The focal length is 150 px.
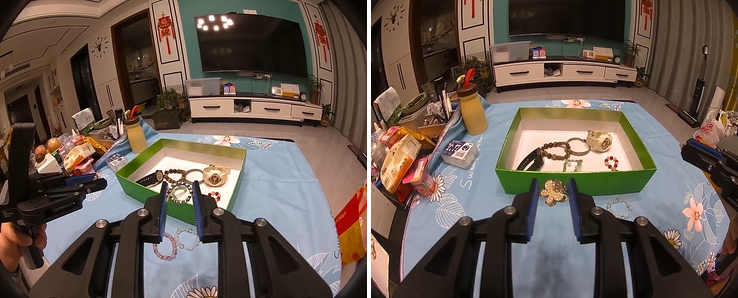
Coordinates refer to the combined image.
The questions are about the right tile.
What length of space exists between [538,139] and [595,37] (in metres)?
2.090

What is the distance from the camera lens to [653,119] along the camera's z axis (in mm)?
492

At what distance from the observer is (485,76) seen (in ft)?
5.285

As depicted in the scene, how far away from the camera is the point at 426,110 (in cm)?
35.0

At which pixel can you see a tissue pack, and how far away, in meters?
[460, 153], 0.294 meters

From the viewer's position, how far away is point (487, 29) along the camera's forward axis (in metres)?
1.316

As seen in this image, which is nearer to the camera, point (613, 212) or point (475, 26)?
point (613, 212)

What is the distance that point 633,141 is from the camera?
30.9cm

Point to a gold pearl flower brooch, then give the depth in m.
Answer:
[553, 193], 0.118 m

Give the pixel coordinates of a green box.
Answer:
(579, 183)

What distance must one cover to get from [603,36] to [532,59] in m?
1.122

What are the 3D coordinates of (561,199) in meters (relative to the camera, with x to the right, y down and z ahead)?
(0.006, 0.042, 0.119)

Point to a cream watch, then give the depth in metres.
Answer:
(599, 140), 0.331 metres

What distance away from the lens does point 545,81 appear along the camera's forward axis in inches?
68.52

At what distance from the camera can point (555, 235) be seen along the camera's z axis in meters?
0.212

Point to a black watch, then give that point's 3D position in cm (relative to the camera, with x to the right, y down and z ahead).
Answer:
[532, 158], at (-4.5, 2.0, 30.4)

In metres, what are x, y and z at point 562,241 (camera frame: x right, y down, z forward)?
(0.013, 0.147, 0.203)

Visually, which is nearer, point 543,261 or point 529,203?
point 529,203

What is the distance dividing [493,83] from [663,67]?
8.890 ft

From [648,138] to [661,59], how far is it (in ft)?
8.297

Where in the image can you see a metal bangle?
(578, 146)

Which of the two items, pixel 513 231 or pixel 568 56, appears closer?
pixel 513 231

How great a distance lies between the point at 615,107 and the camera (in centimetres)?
54.6
